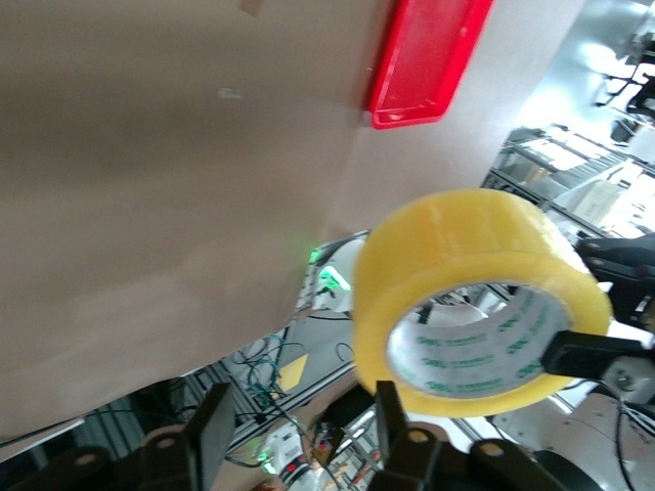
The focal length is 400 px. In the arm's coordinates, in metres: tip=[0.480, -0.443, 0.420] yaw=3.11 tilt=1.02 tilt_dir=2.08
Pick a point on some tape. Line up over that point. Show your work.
Tape: pixel (450, 247)
Where the gripper would land: (23, 46)
Error right in the image ≈ 0.129 m
Error up in the image ≈ -0.025 m
Image right, in the arm's axes = (cos(yaw), sin(yaw)) = (cos(3.11), sin(3.11)) = (-1.000, 0.032)
Image up, in the arm's axes = (-sin(yaw), cos(yaw)) = (-0.032, -1.000)
Move = error right * image right + error up * image up = 0.129 * (-1.000, 0.032) + (-0.025) * (-0.032, -1.000) = (-0.128, 0.029) m
New position = tip + move = (0.480, -0.443) + (-0.128, 0.029) = (0.352, -0.414) m
Length of the move = sqrt((-0.128)^2 + 0.029^2) = 0.131 m
Lined up already (within 0.02 m)? 0.131 >= 0.02, so no
